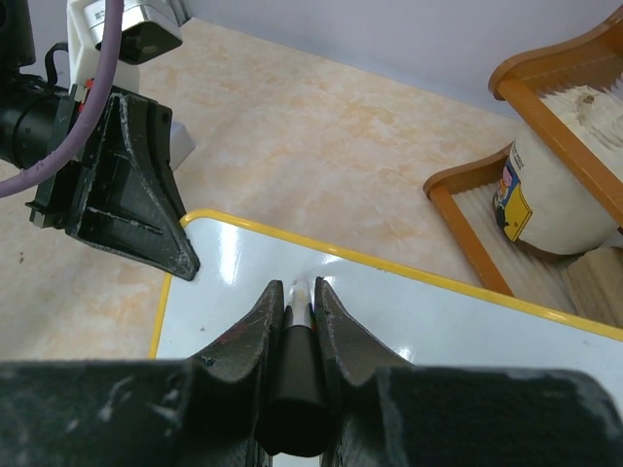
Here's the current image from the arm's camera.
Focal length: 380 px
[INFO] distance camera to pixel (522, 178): 35.6 centimetres.
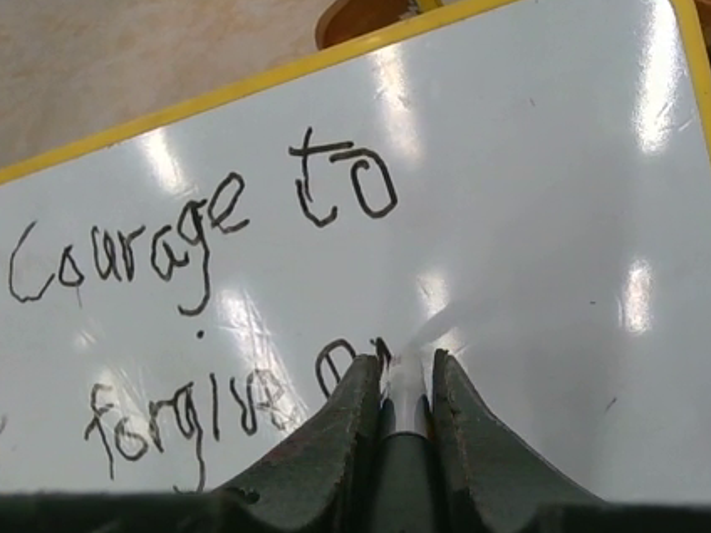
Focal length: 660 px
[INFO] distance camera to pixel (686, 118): 19.3 centimetres.
